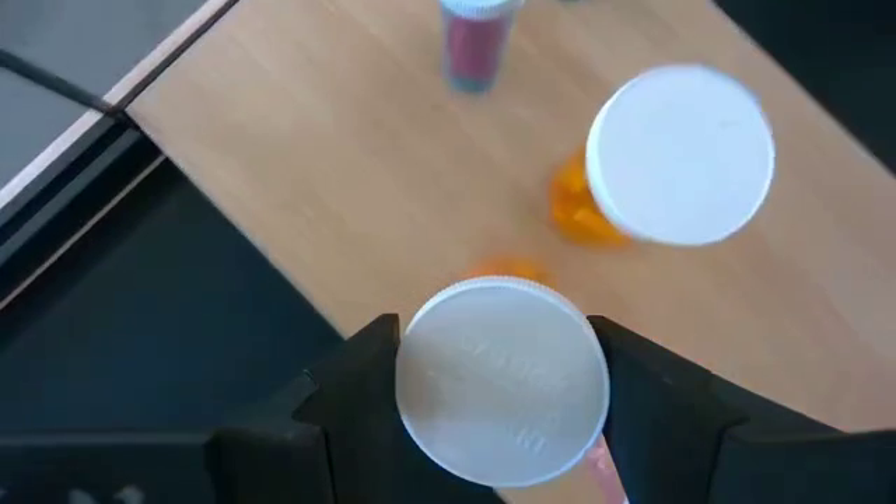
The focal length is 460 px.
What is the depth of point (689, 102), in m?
0.112
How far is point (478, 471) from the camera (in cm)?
9.3
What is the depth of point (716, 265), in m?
0.179
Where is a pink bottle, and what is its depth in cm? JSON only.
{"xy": [475, 45], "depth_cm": 14.6}
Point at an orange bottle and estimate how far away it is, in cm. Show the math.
Location: (669, 165)
Opposite edges: (662, 67), (662, 242)
Span in the image = 242 - 67 = 175 px
Real span ≈ 4.4 cm
Distance from the camera = focal length · real span / span in the image = 460 · 4.4 / 175 = 11.6 cm
